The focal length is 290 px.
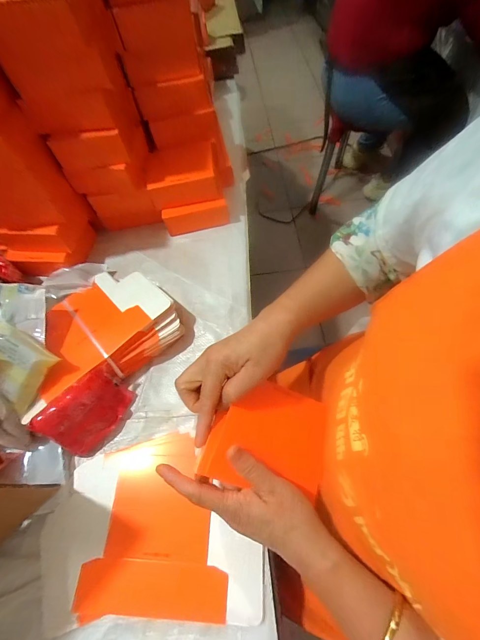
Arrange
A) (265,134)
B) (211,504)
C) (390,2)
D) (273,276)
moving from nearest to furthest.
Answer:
1. (211,504)
2. (390,2)
3. (273,276)
4. (265,134)

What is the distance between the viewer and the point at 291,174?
59.58 inches

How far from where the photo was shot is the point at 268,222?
4.575 ft

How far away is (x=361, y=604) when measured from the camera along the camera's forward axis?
233 millimetres

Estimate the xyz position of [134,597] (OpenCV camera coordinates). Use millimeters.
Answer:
(-115, 303, 318)

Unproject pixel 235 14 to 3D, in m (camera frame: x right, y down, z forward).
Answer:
(-0.016, -1.034, 0.983)

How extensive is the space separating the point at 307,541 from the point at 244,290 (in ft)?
1.196

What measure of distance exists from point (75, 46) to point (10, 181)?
0.201 metres

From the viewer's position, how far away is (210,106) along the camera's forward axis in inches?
20.84

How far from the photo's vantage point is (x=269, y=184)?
1.518 metres

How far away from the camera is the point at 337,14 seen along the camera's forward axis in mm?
821

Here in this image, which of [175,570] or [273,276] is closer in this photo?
[175,570]

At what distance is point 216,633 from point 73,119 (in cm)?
67.3

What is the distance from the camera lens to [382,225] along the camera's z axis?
32.4 centimetres

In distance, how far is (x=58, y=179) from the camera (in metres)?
0.479

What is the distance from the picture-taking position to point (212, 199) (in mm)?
560

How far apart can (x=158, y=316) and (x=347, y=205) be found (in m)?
1.358

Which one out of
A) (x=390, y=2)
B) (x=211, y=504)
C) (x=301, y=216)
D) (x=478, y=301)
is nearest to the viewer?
(x=478, y=301)

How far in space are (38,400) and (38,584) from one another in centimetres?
21.0

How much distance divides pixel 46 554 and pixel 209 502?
0.815ft

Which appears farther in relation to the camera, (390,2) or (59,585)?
(390,2)

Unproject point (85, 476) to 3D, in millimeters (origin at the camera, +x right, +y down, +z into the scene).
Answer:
(-204, 206, 383)

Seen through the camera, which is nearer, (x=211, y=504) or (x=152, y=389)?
(x=211, y=504)
